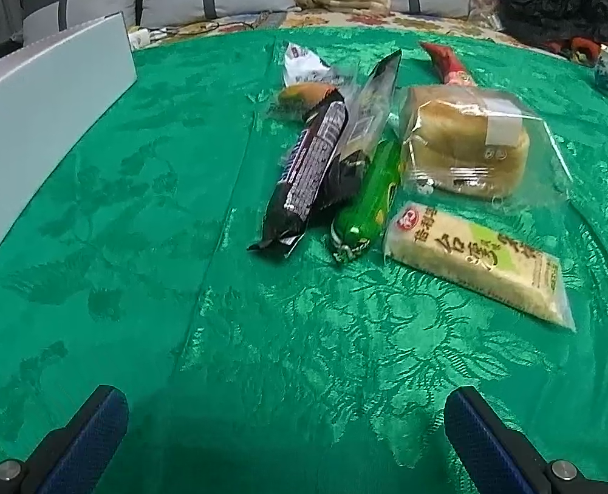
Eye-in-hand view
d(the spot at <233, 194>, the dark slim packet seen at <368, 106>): 10.6 cm
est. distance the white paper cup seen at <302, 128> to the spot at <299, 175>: not in this picture
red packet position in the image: <447, 61>
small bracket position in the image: not found
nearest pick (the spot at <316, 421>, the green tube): the spot at <316, 421>
